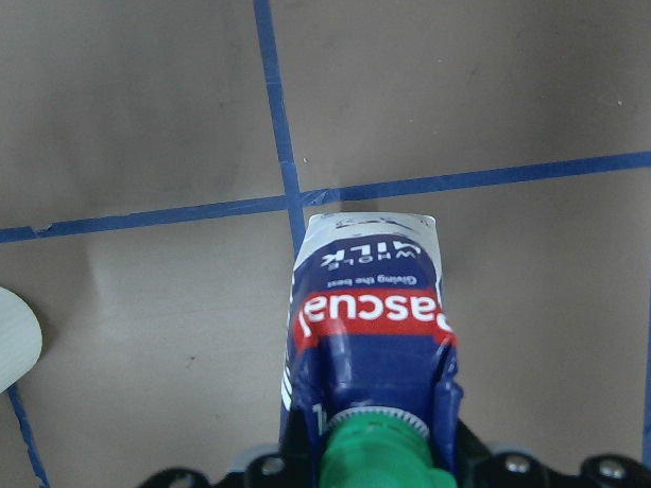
[request] How far into the scene is point (320, 263), counting from the camera?
[reply] 17.4cm
[request] Depth reading at point (532, 273)?
[reply] 32.9cm
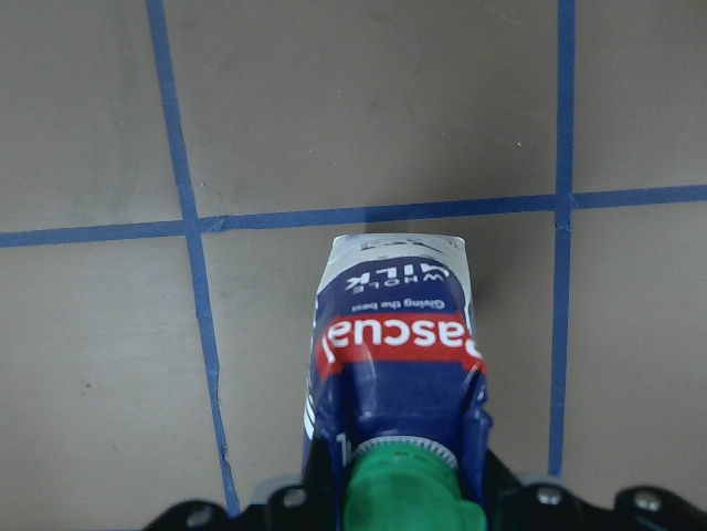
[request] How far into the scene is point (496, 367), counting from the camera?
[reply] 34.6cm
[request] Depth reading at point (217, 202)?
[reply] 32.6cm
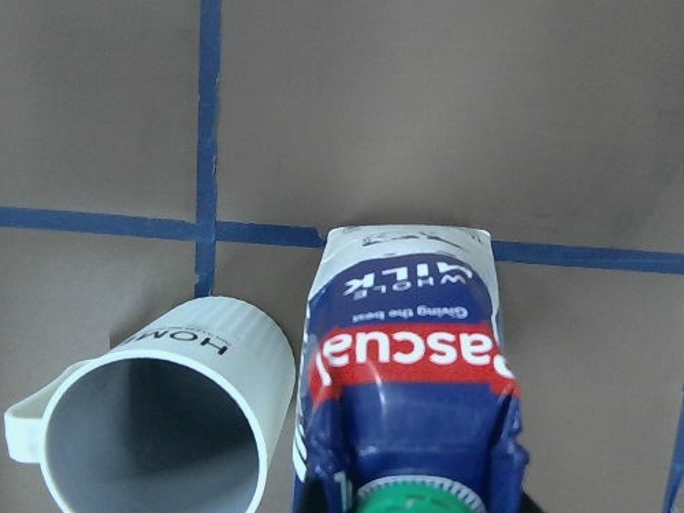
[request] How far into the scene is point (322, 378), counting from the camera?
[reply] 15.1cm
[request] Depth reading at point (490, 378)?
[reply] 14.5cm
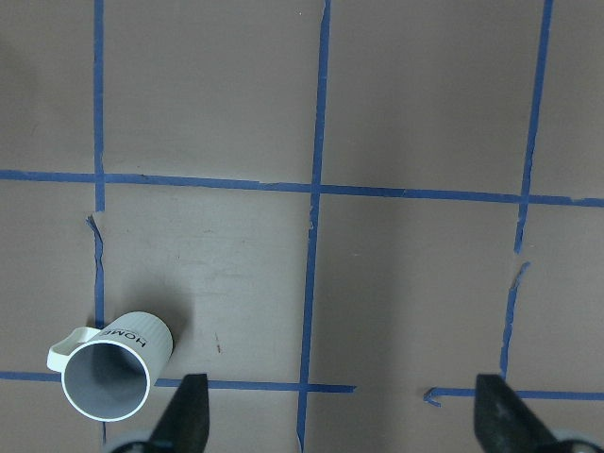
[request] How far into the scene is point (383, 231), counting from the camera?
[reply] 50.0cm
[request] Depth reading at point (269, 212)?
[reply] 49.4cm
